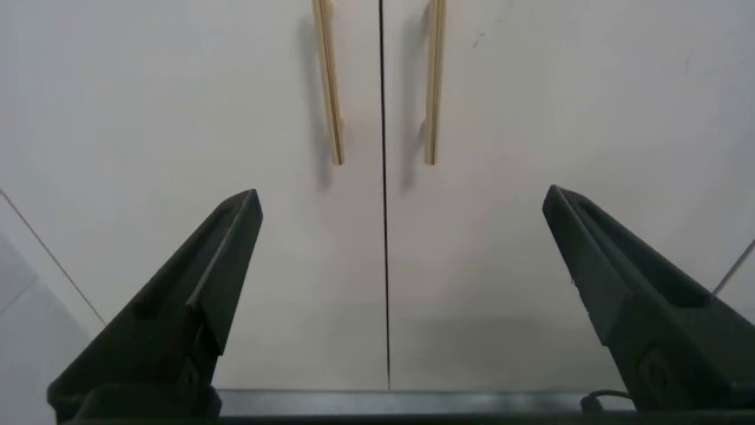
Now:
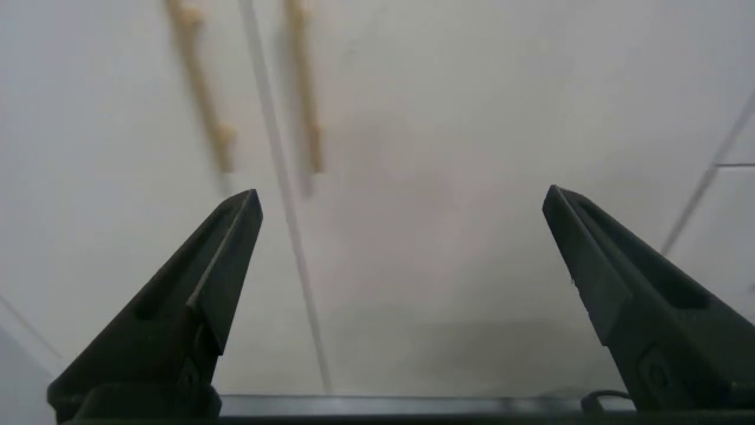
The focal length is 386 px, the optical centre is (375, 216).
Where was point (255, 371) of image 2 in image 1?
[323, 369]
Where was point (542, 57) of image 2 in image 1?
[688, 48]
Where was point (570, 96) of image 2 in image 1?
[707, 87]
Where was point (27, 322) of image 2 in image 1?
[102, 321]
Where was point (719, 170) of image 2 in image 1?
out of view
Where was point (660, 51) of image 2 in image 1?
out of view
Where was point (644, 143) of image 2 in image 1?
out of view
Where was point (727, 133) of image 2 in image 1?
out of view
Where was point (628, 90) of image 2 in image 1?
out of view
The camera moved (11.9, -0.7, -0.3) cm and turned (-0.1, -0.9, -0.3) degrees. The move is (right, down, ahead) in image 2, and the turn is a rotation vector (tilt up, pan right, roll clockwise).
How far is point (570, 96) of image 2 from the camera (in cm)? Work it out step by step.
In image 1: (707, 87)
Lens distortion: small
Corrected for the turn = (707, 87) rotated by (0.1, 0.9, 0.3) degrees = (719, 86)
Disparity in x = 719 - 570 = 149 px
Pixels from centre = 719 - 375 = 344 px
Depth = (focal length · move right - pixels from centre · move ahead) / disparity = (386 · 11.9 - 344 · (-0.3)) / 149 = (4593.4 - (-103.2)) / 149 = 4696.6 / 149 = 31.5 cm
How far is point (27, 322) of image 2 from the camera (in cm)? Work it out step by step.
In image 1: (102, 321)
Lens distortion: small
Corrected for the turn = (102, 321) rotated by (0.1, 0.9, 0.3) degrees = (111, 318)
Disparity in x = 111 - 27 = 84 px
Pixels from centre = 111 - 375 = -264 px
Depth = (focal length · move right - pixels from centre · move ahead) / disparity = (386 · 11.9 - (-264) · (-0.3)) / 84 = (4593.4 - 79.2) / 84 = 4514.2 / 84 = 53.7 cm
